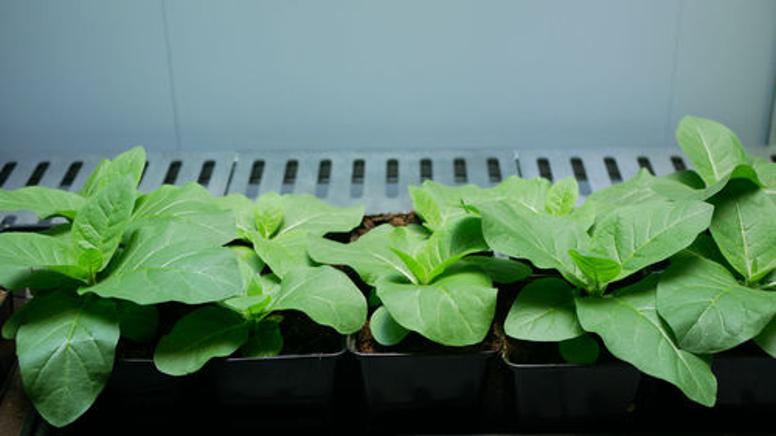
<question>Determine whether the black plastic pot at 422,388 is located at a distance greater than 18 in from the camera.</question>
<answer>Yes</answer>
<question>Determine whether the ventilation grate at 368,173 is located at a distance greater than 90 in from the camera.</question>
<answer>No</answer>
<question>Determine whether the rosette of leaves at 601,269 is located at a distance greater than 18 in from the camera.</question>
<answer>Yes</answer>
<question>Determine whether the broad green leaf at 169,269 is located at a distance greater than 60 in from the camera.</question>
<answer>No</answer>
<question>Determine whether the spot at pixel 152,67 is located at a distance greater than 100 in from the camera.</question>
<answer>No</answer>
